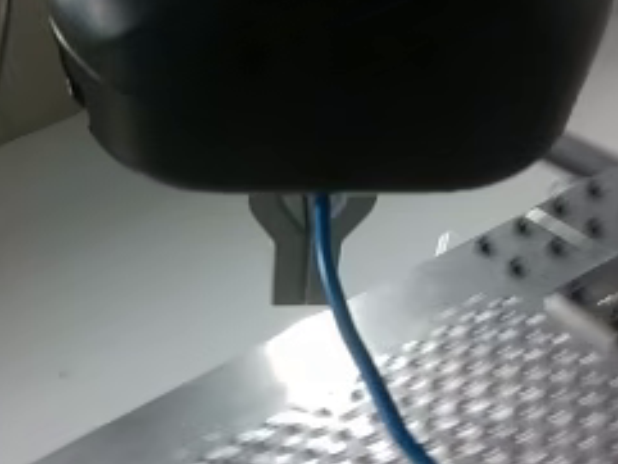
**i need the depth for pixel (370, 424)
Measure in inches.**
16.2

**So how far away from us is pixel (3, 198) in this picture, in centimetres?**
215.3

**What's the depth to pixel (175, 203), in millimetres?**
1958

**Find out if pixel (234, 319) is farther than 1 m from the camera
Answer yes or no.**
Yes

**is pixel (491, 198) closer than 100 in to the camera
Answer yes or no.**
Yes

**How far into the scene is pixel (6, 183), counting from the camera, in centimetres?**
222.7

